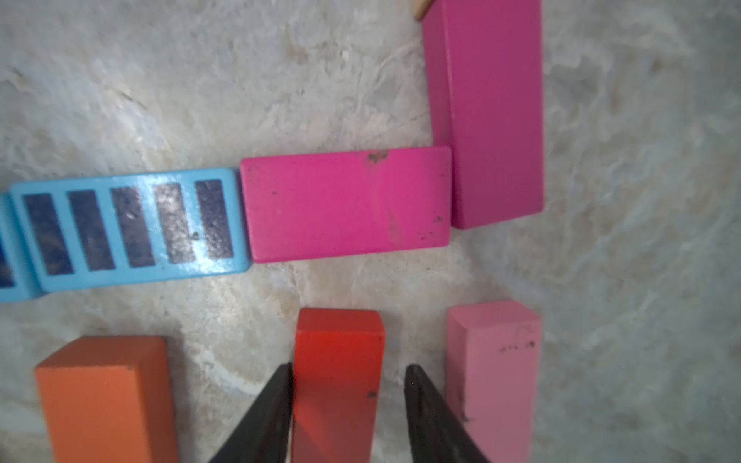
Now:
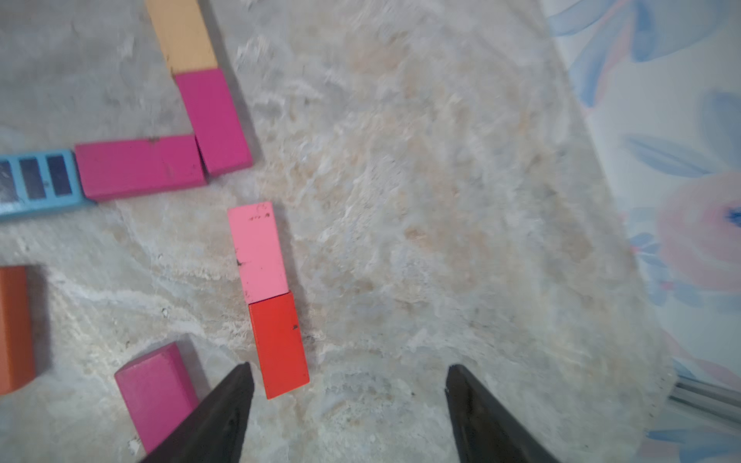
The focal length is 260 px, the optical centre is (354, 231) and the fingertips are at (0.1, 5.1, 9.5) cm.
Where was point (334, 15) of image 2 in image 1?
out of view
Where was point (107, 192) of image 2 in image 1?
[288, 255]
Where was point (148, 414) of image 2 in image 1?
out of view
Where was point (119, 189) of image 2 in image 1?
[306, 251]
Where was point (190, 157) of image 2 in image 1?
[435, 200]
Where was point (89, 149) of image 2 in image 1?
[265, 169]
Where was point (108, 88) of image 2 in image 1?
[292, 22]
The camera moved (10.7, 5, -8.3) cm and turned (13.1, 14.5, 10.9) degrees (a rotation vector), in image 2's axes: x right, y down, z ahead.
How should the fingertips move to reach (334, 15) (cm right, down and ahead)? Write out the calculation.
Match in image 1: out of view, so can't triangulate
Depth ≈ 22.0 cm
Right of the camera ≈ -1.6 cm
Down from the camera ≈ -17.1 cm
From the fingertips = (right, down, depth) − fingertips = (-1.6, -17.1, 22.0) − (0.1, 5.1, 9.5) = (-1.7, -22.2, 12.5) cm
Is that point where the fingertips would close? no
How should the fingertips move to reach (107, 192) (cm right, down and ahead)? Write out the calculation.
Match in image 1: (288, 255)
Lens distortion: small
Without the rotation = (288, 255) rotated by (-13.1, -14.5, -10.9) degrees = (218, 345)
Shift in y = 345 − 192 = 153 px
Pixels from centre = 345 − 231 = 114 px
Depth = (focal length × move down − pixels from centre × move ahead) ÷ shift = (260 × 5 − 114 × (-8.3)) ÷ 153 = (1300 − (-946.2)) ÷ 153 = 2246.2 ÷ 153 = 14.7 cm
Right of the camera = (x − centre x) × depth ÷ focal length = (107 − 354) × 14.7 ÷ 260 = -14.0 cm
Down from the camera = (y − centre y) × depth ÷ focal length = (192 − 231) × 14.7 ÷ 260 = -2.2 cm
From the fingertips = (right, down, depth) − fingertips = (-14.0, -2.2, 14.7) − (0.1, 5.1, 9.5) = (-14.1, -7.3, 5.2) cm
Is that point where the fingertips would close? no
